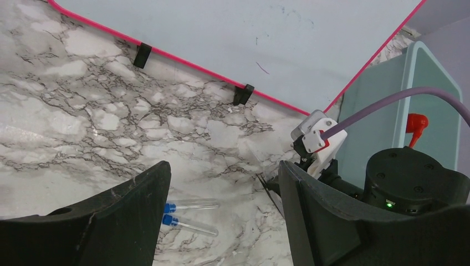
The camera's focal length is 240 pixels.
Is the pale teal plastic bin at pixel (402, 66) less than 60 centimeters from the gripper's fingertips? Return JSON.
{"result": true}
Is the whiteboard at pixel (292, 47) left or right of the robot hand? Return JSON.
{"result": "right"}
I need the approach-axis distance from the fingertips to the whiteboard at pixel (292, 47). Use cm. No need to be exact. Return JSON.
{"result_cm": 23}
